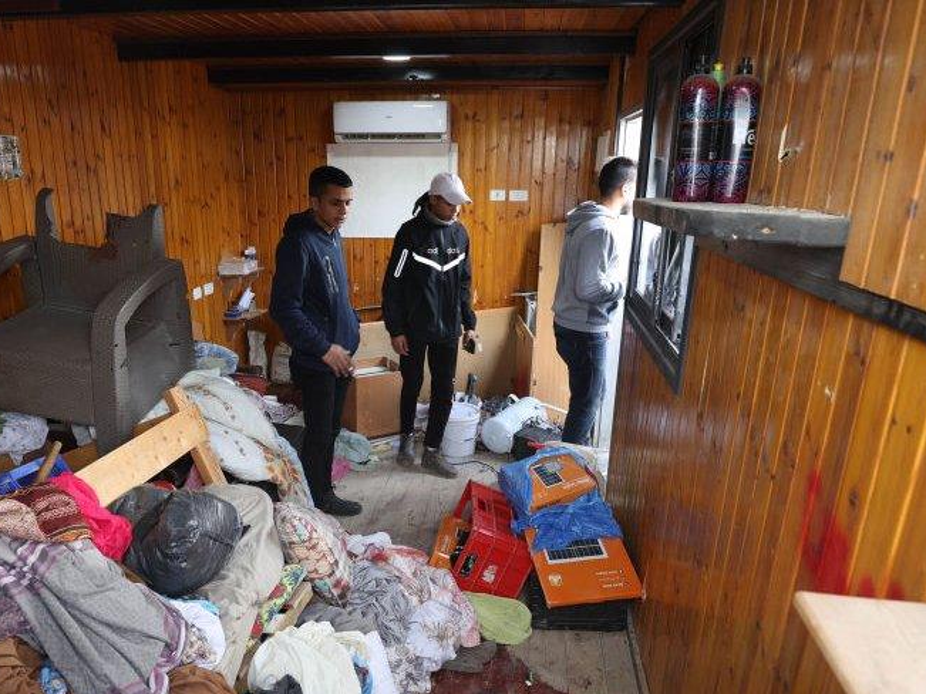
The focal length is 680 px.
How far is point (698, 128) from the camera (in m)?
1.543
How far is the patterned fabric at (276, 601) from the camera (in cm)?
217.8
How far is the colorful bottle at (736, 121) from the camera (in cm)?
150.8
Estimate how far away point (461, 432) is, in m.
4.301
